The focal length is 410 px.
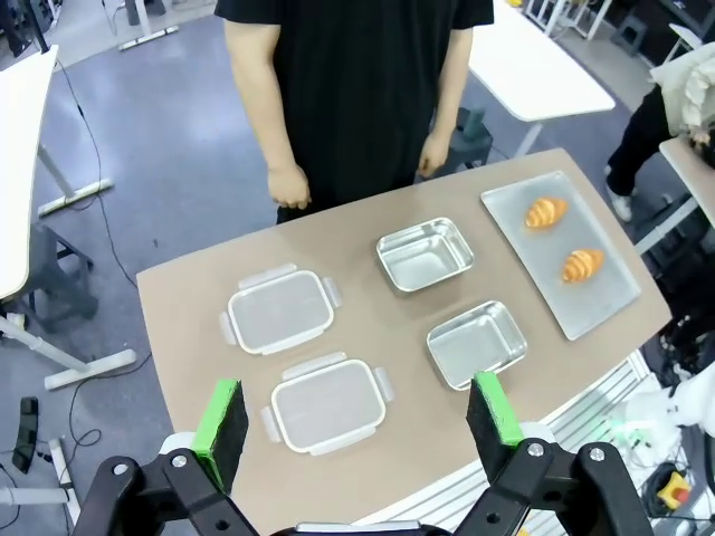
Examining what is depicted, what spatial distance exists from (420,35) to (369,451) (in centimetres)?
75.5

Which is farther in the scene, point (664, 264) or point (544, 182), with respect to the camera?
point (664, 264)

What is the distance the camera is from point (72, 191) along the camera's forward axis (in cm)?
177.5

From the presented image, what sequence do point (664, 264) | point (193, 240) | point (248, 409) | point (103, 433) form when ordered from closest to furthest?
point (248, 409)
point (103, 433)
point (193, 240)
point (664, 264)

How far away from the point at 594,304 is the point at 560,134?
83.85 inches

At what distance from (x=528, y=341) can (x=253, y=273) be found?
1.933 ft

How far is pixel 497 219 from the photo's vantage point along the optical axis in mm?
920

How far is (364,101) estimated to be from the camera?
71.7cm

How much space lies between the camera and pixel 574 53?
3.182 meters

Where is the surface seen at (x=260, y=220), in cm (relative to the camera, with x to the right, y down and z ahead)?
(-46.1, -25.7, 190.0)

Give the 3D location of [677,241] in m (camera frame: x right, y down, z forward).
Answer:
(2.162, -0.218, 2.125)

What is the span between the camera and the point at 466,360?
0.762 meters

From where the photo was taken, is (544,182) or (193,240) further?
(193,240)

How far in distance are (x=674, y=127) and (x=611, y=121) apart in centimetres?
144.7

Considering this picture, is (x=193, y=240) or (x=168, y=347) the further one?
(x=193, y=240)

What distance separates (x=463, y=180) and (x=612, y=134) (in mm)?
2572

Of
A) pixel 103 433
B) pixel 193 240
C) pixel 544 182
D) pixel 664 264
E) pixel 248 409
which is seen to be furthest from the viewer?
pixel 664 264

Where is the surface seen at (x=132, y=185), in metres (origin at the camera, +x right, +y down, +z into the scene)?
(-1.206, -0.473, 1.918)

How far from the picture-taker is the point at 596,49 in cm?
333.8

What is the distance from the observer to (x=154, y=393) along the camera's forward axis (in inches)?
58.72

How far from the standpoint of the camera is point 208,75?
2.354 metres

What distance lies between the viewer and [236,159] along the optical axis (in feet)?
6.739

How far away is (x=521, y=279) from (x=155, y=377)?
144.3cm
